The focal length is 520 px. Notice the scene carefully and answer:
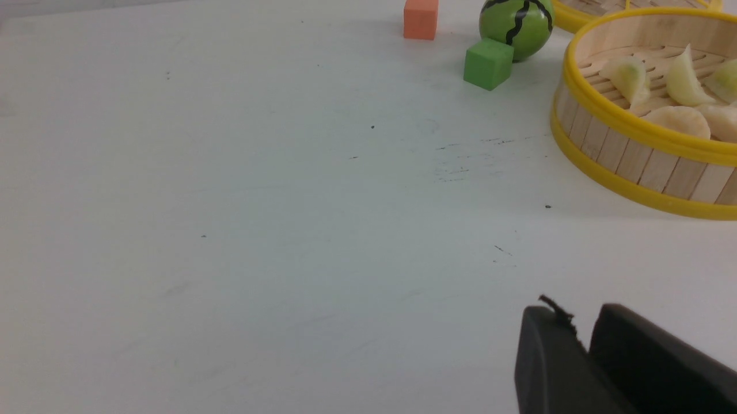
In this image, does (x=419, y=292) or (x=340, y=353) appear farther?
(x=419, y=292)

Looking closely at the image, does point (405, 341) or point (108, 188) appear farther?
point (108, 188)

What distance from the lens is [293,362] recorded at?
32.0 centimetres

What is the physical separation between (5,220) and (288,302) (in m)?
0.251

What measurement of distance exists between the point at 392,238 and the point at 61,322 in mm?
232

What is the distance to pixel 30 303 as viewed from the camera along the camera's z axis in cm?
35.8

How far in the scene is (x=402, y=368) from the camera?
31.5 cm

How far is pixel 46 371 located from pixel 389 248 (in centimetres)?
23.3

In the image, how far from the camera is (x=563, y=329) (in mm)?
100

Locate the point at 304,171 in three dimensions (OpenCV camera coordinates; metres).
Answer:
(-0.058, -0.037, 0.448)

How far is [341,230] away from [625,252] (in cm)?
20.6

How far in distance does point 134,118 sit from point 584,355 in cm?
51.5

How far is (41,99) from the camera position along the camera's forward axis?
1.787ft

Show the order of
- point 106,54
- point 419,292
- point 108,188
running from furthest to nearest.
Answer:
point 106,54 → point 108,188 → point 419,292

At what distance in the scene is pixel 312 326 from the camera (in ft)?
1.108

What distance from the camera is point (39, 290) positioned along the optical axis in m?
0.365

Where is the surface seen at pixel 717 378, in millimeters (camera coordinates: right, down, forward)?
(55, 26, 83)

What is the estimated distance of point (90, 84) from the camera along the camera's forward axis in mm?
562

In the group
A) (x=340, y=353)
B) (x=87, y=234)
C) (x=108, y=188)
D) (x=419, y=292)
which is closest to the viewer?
(x=340, y=353)

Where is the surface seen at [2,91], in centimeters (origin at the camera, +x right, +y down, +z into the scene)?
(-39.7, -13.1, 55.9)

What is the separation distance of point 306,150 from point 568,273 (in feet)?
0.796

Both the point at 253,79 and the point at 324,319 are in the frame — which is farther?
the point at 253,79

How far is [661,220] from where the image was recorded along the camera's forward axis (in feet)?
1.289
